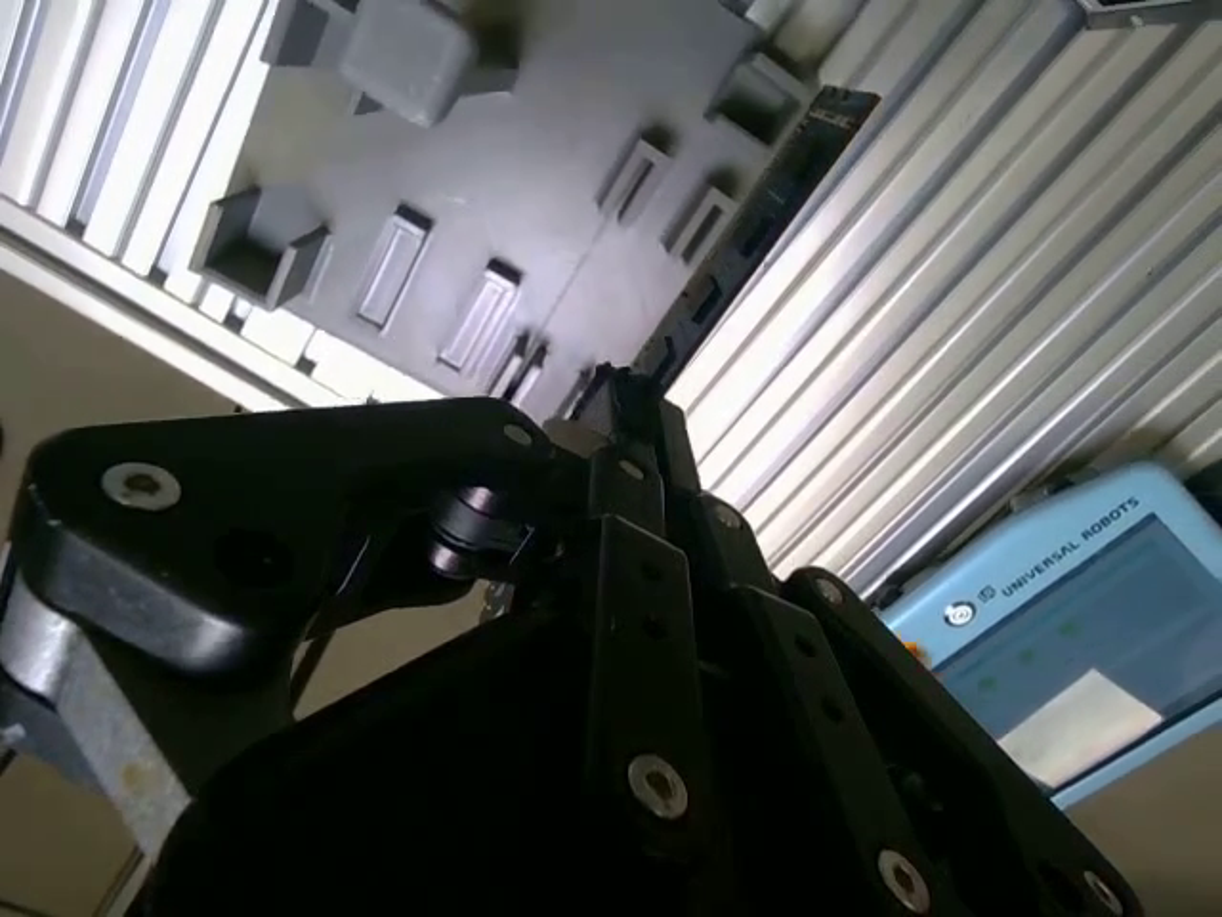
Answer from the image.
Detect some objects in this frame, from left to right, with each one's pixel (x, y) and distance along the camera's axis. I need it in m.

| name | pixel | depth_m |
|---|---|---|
| gray plastic block | [252, 243] | 0.348 |
| gray plastic block | [413, 58] | 0.195 |

